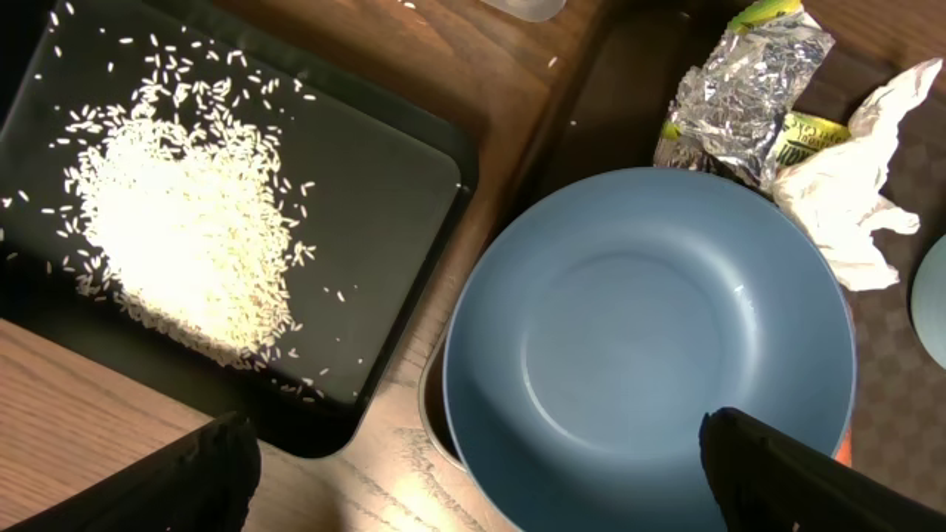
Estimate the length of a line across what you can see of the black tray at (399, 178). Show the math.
Actual span ≈ 19.9 cm
Edge pixels: (114, 367), (269, 37)
Span in pixels = √((269 − 114)² + (367 − 37)²) = 365 px
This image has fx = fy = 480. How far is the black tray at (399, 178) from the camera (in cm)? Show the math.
Distance = focal length × actual span ÷ span in pixels = 480 × 19.9 ÷ 365 = 26.2 cm
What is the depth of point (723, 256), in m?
0.26
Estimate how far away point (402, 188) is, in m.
0.27
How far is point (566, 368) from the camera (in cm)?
27.9
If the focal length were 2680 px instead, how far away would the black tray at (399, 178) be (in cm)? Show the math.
Distance = focal length × actual span ÷ span in pixels = 2680 × 19.9 ÷ 365 = 146.1 cm
